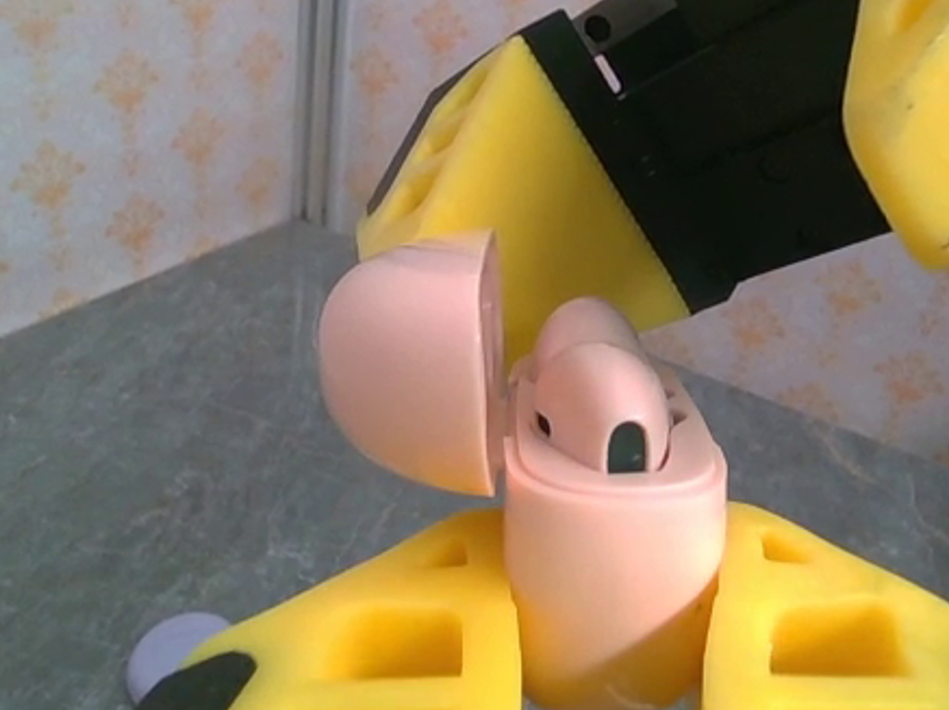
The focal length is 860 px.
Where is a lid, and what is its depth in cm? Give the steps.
Position in the image: (413, 385)
Edges: (407, 246), (415, 481)
Apparent size = sqrt((415 - 407)**2 + (481 - 246)**2) = 235 px
Actual size ~ 2.1 cm
Depth = focal length * actual size / apparent size = 860 * 2.1 / 235 = 7.7 cm
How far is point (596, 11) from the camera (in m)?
0.17
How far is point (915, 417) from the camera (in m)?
0.74
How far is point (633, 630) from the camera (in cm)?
6.9
